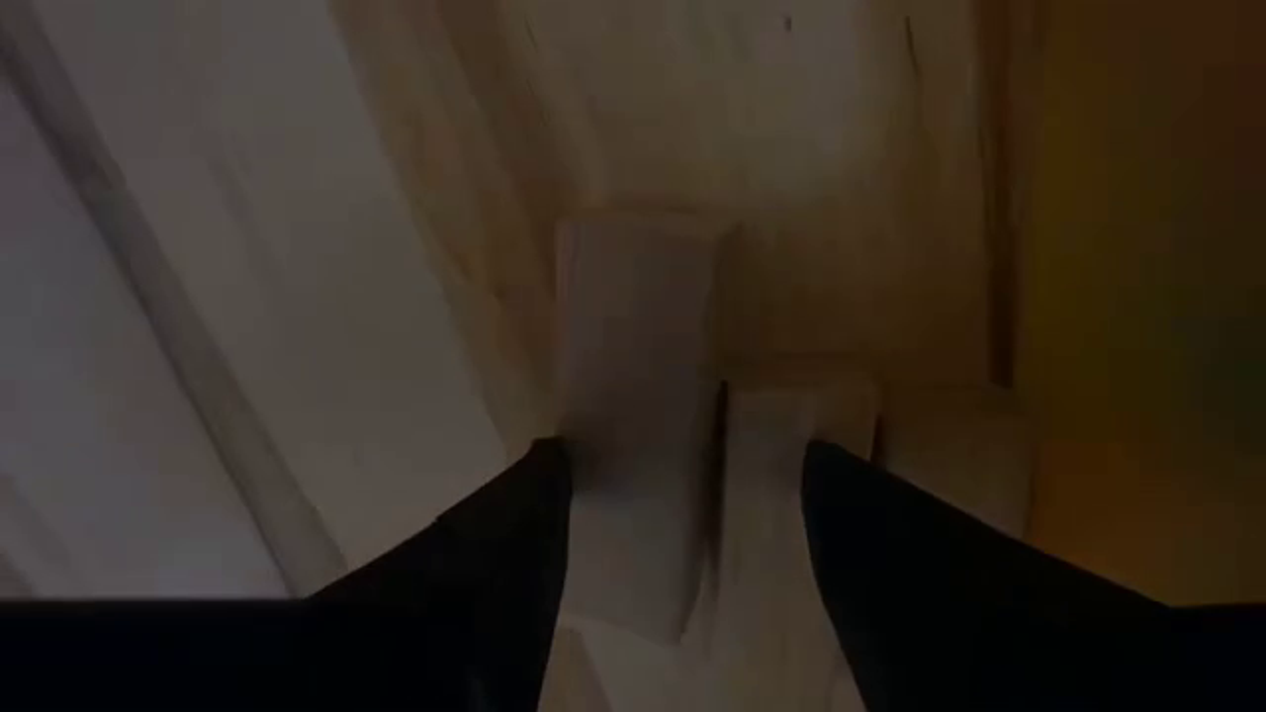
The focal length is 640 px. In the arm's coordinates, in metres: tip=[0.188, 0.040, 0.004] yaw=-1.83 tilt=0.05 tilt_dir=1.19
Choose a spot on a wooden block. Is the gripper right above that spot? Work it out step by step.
Wooden block: pixel (637, 376)
Going straight down, the gripper lands at: (696, 473)
Offset right in the image ≈ -0.010 m
Offset up in the image ≈ 0.020 m
Image right, in the arm's axes = (cos(yaw), sin(yaw)) = (cos(-1.83), sin(-1.83)) = (-0.256, -0.967)
Image up, in the arm's axes = (-sin(yaw), cos(yaw)) = (0.967, -0.256)
Move = offset right × image right + offset up × image up = -0.010 × (-0.256, -0.967) + 0.020 × (0.967, -0.256) = (0.022, 0.005) m
New position = tip + move = (0.188, 0.040) + (0.022, 0.005) = (0.210, 0.045) m
Length of the move = √(0.022² + 0.005²) = 0.023 m
Lined up (within 0.02 m)? 0.023 ≥ 0.02, so no
